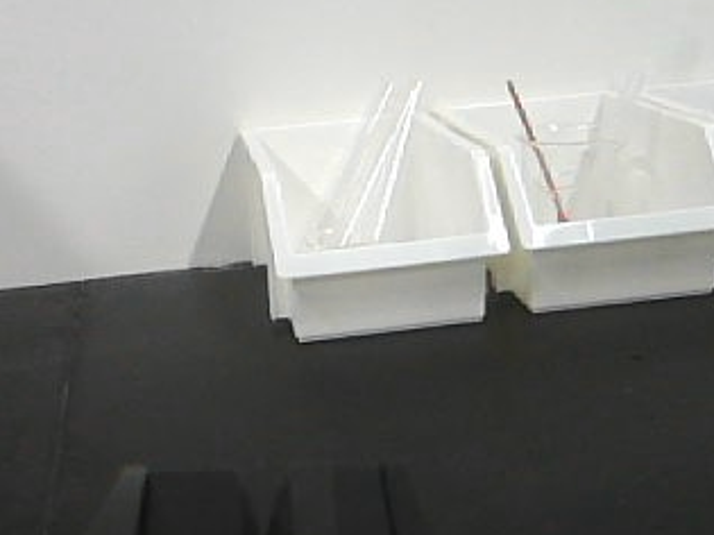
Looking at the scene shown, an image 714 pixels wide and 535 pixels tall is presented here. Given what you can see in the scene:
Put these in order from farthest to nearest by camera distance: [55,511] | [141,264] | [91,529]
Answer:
[141,264] > [55,511] > [91,529]

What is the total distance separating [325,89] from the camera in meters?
0.913

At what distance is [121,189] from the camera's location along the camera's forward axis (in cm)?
90.3

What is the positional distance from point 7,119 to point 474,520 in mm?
533

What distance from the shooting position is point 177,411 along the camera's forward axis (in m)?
0.656

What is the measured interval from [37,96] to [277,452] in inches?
16.39

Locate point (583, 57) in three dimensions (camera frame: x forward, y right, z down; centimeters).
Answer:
(94.8, 18.7, -17.4)

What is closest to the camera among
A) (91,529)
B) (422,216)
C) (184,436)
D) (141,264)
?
(91,529)

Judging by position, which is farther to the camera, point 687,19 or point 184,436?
point 687,19

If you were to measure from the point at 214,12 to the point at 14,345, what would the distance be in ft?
1.003

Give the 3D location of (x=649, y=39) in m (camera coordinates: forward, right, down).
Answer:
(0.955, 0.241, -0.189)

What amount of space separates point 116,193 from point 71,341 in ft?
0.564

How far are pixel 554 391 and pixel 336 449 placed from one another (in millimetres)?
140

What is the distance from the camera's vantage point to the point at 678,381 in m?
0.658

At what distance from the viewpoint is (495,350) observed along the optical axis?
71.8cm

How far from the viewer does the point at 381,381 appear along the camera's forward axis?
68.1 centimetres

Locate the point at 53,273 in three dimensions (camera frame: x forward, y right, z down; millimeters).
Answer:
(911, -252, 5)

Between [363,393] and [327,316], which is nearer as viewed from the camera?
[363,393]

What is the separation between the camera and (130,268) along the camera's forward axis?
92.3 centimetres

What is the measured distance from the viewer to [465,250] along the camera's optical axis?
72.9 centimetres

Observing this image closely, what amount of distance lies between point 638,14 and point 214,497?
2.955ft

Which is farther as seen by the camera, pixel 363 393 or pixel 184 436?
pixel 363 393

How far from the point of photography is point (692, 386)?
65.1 centimetres
